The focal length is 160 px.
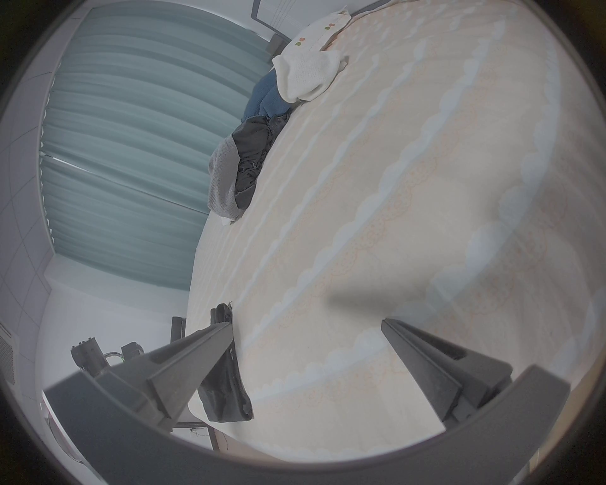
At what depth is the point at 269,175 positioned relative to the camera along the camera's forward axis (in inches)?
12.43

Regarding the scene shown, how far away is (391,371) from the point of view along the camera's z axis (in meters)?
0.073

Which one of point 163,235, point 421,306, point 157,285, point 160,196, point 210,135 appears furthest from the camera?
point 157,285

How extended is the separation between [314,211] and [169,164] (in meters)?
1.732

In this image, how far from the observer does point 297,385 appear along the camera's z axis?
11.9 cm

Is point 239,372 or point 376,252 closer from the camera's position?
point 376,252

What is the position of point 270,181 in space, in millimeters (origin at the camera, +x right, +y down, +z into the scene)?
(-60, -117, 297)

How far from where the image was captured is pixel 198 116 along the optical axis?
1.004m

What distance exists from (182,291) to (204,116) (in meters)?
2.535

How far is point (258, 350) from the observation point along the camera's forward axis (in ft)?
0.600

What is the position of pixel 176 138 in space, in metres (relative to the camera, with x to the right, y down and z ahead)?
(-1.092, -0.903, 1.043)

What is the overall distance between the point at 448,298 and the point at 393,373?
0.052 m

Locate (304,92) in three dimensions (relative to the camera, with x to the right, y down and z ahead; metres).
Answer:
(0.004, -0.298, 0.252)

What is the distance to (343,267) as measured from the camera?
4.84 inches

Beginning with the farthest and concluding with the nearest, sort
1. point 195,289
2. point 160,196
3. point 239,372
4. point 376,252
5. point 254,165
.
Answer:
point 160,196 > point 195,289 > point 254,165 > point 239,372 > point 376,252

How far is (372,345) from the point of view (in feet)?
0.287

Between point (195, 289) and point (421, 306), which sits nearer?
point (421, 306)

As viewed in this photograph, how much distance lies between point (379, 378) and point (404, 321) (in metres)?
0.039

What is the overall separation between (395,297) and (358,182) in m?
0.095

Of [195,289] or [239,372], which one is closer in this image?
[239,372]

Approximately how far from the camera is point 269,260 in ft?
0.709

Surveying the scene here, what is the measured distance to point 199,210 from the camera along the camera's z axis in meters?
1.578

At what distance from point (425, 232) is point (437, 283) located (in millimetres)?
30
